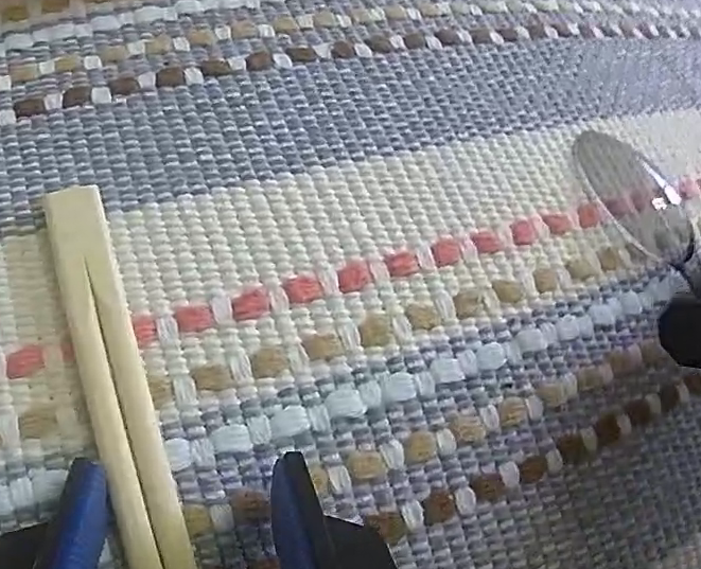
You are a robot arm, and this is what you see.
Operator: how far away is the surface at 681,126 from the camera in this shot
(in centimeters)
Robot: Around 21.4 cm
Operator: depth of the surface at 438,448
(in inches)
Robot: Around 5.5 in
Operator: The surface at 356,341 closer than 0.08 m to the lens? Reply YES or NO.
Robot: NO
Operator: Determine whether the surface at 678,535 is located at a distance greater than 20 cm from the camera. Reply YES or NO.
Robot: NO
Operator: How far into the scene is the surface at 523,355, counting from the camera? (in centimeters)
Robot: Around 15.5 cm
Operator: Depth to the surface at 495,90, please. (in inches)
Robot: Around 7.6 in
